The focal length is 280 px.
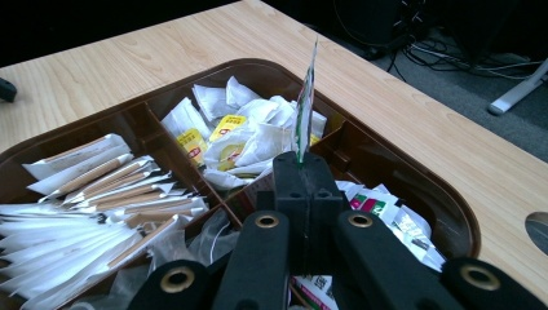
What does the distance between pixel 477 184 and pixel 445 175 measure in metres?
0.030

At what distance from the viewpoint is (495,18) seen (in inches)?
51.33

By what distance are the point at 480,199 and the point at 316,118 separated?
0.566 feet

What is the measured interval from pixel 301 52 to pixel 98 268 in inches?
14.30

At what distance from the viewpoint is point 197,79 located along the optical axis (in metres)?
0.266

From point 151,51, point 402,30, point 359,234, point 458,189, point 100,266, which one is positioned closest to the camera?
point 359,234

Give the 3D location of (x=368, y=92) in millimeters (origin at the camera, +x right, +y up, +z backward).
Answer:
(122, 80, -359)

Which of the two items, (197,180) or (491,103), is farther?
(491,103)

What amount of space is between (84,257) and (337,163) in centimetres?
20.4

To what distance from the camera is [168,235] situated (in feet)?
0.557

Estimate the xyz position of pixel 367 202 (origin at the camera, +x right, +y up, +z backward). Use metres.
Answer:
(0.069, -0.035, -0.205)

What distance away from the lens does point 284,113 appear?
0.826 feet

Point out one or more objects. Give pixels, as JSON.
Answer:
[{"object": "thin sachet", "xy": [305, 102]}]

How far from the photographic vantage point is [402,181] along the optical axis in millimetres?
219

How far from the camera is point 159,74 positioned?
0.366 metres

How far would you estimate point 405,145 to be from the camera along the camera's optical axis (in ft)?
0.990

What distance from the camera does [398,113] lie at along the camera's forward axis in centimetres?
33.5

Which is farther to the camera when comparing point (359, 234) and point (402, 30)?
point (402, 30)
